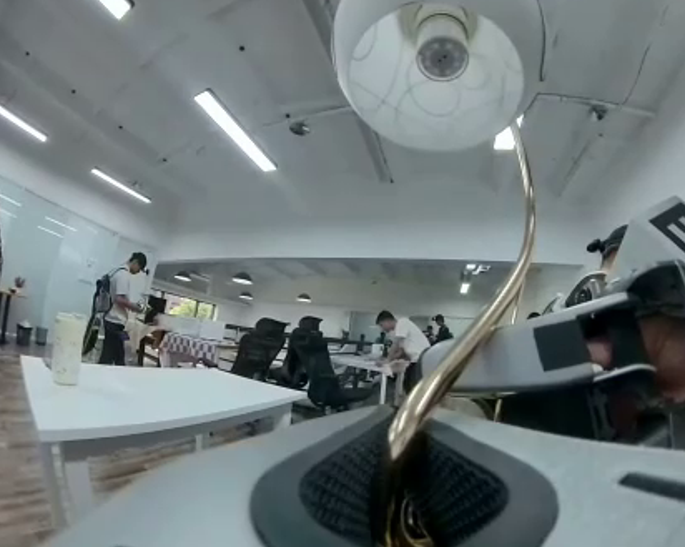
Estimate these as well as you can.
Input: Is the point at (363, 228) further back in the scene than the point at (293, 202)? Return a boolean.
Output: False
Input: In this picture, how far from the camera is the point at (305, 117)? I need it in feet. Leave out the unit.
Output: 7.3
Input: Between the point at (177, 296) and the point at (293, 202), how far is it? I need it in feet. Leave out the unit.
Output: 14.3
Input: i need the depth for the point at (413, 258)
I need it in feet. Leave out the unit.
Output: 10.3
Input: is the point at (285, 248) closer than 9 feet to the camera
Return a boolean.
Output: False
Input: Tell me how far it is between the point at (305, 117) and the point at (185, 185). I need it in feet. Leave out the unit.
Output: 12.8
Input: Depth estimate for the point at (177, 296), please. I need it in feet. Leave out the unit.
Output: 20.2
